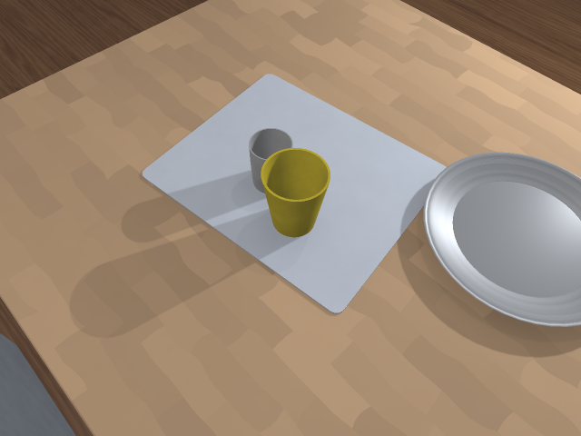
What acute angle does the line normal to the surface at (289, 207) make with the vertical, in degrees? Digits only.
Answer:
82
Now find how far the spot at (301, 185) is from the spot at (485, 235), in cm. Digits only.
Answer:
26
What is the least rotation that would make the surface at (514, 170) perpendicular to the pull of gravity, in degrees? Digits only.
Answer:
18
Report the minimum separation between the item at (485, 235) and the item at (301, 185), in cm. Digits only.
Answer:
14
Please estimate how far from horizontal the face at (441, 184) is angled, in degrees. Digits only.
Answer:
22
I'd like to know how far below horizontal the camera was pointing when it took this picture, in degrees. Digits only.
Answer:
56
